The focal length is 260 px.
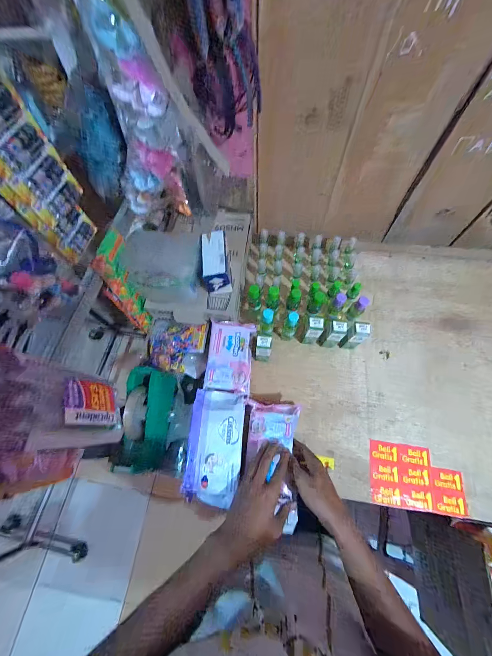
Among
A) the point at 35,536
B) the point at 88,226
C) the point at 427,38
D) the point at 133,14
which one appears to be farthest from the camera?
the point at 35,536

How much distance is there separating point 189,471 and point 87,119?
1.725 feet

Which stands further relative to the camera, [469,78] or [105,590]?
[105,590]

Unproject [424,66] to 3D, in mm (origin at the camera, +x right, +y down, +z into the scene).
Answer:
(306, -448, 447)

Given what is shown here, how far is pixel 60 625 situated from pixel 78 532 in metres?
0.332

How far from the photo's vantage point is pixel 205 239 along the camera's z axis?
563 mm

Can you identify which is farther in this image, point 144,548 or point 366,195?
point 144,548

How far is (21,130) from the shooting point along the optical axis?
237 mm

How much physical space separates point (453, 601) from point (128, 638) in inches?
27.22

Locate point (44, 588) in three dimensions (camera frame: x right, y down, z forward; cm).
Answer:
(-83.0, 107.6, 107.6)

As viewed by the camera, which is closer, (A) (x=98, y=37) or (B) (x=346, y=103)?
(A) (x=98, y=37)

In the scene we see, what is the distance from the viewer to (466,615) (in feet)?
1.785

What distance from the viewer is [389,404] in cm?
57.6

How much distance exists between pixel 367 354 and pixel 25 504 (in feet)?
5.245

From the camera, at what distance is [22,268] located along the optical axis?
0.223m

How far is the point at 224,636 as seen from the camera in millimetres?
281

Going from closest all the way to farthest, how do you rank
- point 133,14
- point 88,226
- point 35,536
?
point 133,14 < point 88,226 < point 35,536

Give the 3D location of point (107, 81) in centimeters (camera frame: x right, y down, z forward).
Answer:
(-14.6, -25.9, 27.4)

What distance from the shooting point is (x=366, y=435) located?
550mm

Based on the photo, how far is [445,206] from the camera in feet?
2.171

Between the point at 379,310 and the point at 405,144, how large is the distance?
0.364 m

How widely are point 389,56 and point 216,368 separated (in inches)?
24.94

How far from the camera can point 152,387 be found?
0.517m
